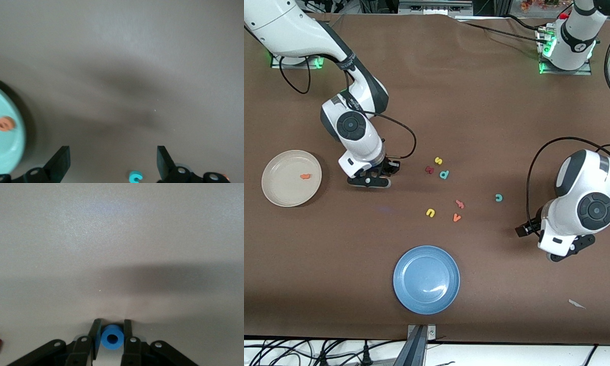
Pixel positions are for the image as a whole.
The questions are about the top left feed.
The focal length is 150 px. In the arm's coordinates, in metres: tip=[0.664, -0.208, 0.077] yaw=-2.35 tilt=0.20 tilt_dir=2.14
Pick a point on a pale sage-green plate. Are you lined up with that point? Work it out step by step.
Pale sage-green plate: pixel (9, 146)
Where the gripper would land: (119, 116)
Offset right in the picture ≈ -0.194 m
Offset up in the picture ≈ -0.053 m
Picture right, in the arm's axes = (cos(yaw), sin(yaw)) = (cos(-2.35), sin(-2.35)) = (-0.703, -0.711)
Picture up, in the arm's axes = (-sin(yaw), cos(yaw)) = (0.711, -0.703)
Move = offset right × picture right + offset up × picture up = -0.194 × (-0.703, -0.711) + (-0.053) × (0.711, -0.703) = (0.099, 0.175) m
Goal = tip + move = (0.664, -0.208) + (0.099, 0.175) = (0.763, -0.033) m
Length of the move = √(0.099² + 0.175²) = 0.201 m
Lined up (within 0.02 m)? 0.201 ≥ 0.02, so no
